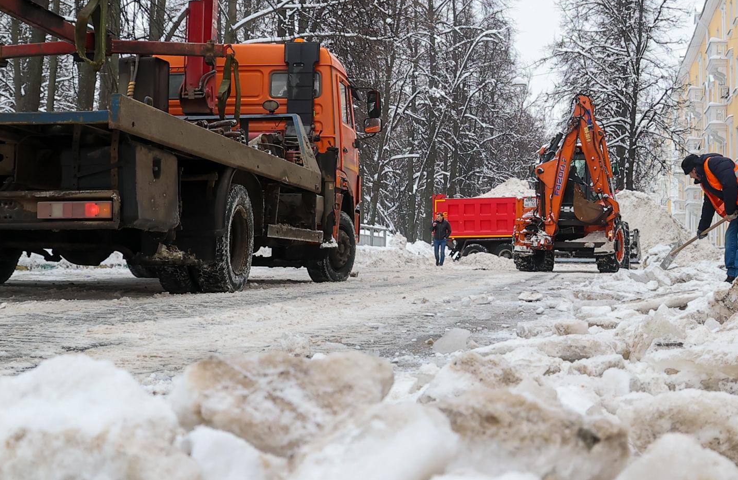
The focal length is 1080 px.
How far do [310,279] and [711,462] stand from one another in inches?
465

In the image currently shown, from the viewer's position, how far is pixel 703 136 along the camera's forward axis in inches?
2001

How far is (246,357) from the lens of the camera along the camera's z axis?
1.85 meters

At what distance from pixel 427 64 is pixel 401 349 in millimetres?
29754

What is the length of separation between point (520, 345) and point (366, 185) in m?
27.4

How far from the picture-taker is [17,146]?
732 centimetres

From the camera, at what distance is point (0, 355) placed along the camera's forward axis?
4.29m

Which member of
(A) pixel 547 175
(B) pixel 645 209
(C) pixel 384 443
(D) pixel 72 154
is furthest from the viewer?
(B) pixel 645 209

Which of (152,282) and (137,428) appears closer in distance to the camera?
(137,428)

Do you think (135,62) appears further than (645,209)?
No

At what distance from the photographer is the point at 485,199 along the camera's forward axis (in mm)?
28230

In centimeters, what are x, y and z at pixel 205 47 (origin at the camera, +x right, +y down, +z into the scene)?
(-149, -175, 970)

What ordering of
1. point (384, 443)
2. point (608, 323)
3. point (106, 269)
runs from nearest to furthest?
point (384, 443) < point (608, 323) < point (106, 269)

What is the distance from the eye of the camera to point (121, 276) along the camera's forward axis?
39.4ft

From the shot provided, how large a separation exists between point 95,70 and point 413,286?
433cm

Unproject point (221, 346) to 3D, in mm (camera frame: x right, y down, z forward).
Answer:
(-627, 448, 4631)

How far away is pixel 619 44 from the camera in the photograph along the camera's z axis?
33191mm

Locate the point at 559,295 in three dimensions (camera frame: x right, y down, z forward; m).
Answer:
(1.66, 0.48, 9.38)

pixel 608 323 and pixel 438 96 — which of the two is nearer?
pixel 608 323

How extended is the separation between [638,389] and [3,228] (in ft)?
17.3

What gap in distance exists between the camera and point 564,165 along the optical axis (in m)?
19.2

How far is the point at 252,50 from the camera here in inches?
445

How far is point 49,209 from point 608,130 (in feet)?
91.5
